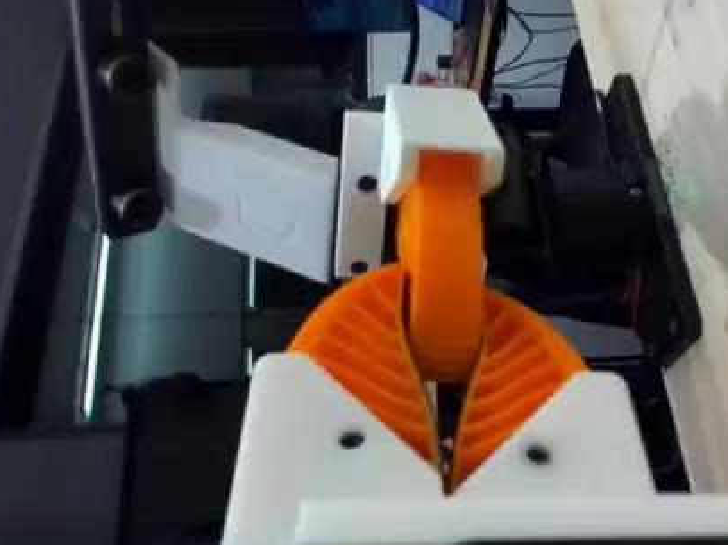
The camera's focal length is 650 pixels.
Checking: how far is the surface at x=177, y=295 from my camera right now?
Around 268.0 centimeters

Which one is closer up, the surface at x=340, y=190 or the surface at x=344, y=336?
The surface at x=344, y=336

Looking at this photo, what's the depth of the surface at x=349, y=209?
Around 27.1 centimeters

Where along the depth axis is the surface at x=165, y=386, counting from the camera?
Around 133.3 centimeters

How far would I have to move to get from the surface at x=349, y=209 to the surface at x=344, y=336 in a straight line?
Around 11.0 centimeters

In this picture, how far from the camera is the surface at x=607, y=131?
Around 46.0 centimeters

